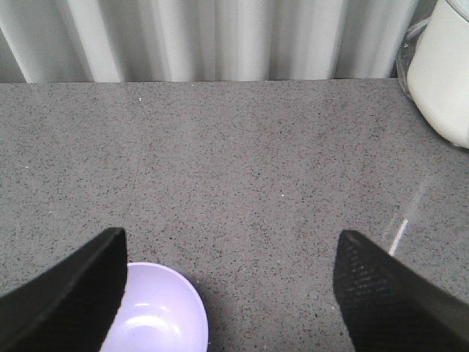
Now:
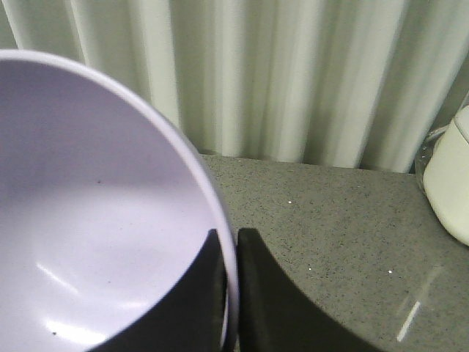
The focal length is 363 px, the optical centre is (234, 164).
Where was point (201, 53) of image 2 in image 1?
out of view
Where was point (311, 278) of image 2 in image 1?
[284, 205]
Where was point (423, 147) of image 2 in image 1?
[404, 45]
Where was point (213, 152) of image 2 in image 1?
[161, 81]
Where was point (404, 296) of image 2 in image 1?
[394, 212]
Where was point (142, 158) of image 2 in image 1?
out of view
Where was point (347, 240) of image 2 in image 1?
[324, 159]
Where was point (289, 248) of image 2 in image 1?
[256, 175]
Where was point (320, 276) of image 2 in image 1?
[295, 202]
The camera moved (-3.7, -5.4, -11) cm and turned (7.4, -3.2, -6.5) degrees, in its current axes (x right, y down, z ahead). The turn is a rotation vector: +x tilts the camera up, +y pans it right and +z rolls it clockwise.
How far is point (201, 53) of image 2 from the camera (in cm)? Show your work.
Same point in image 1: out of view, so can't triangulate
Estimated depth ~ 67.3 cm
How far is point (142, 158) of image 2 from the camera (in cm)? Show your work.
Same point in image 1: out of view, so can't triangulate
Estimated depth ~ 14.7 cm
